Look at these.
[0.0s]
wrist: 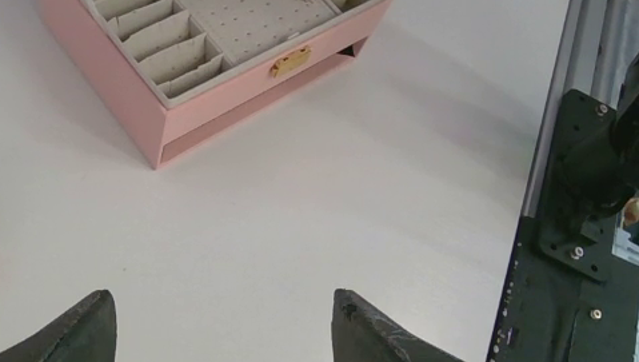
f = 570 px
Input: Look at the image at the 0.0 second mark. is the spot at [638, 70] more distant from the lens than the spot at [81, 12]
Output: Yes.
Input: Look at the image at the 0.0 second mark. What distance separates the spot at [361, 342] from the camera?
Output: 114 mm.
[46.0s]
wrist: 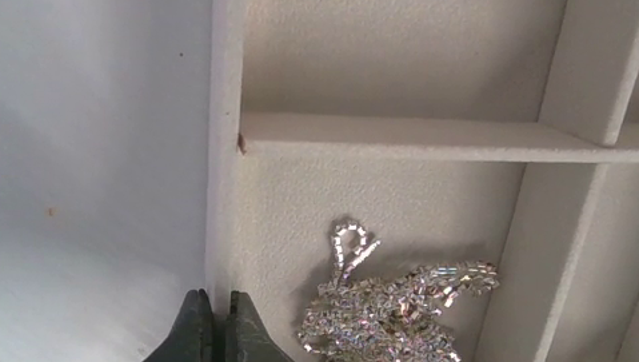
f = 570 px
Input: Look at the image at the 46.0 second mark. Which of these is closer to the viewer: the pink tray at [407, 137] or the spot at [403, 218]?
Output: The pink tray at [407, 137].
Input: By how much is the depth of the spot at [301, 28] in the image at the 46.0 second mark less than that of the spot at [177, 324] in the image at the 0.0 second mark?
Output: 250 mm.
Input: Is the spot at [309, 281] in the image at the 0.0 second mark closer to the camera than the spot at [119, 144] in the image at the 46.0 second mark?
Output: No.
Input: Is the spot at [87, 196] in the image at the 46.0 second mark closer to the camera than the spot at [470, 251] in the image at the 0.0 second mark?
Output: Yes.
